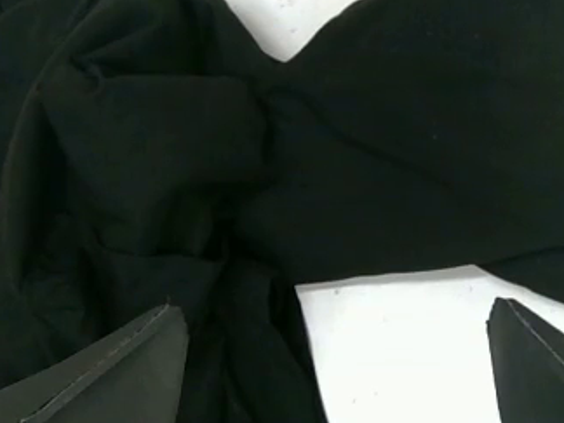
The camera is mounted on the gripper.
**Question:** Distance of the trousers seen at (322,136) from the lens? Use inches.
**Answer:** 13.7 inches or so.

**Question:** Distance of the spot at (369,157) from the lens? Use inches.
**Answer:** 13.3 inches.

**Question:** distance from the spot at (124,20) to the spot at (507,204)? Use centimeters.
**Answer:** The distance is about 22.0 centimeters.

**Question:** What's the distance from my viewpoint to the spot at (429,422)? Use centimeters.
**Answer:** Depth: 35.2 centimeters.

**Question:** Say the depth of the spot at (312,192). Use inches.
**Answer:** The depth is 14.0 inches.

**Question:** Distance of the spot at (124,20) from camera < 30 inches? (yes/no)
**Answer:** yes

